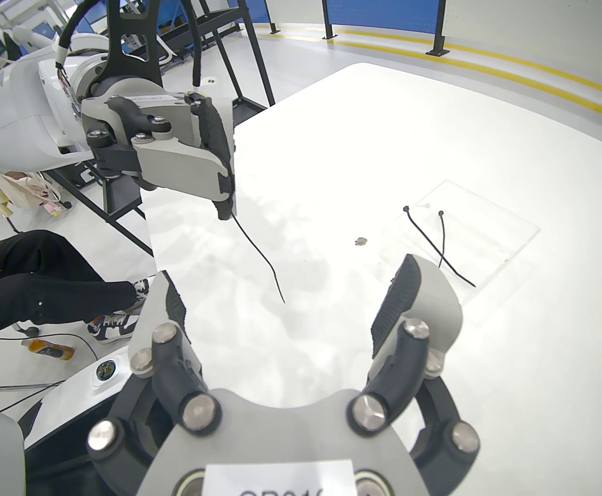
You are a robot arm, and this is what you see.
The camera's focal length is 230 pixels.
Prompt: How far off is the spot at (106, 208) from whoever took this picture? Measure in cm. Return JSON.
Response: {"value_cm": 76.6}

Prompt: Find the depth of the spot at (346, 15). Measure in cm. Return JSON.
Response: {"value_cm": 173.9}

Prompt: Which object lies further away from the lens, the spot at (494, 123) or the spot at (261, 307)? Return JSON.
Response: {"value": "spot at (494, 123)"}

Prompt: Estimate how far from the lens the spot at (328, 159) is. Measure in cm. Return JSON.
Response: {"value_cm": 35.5}

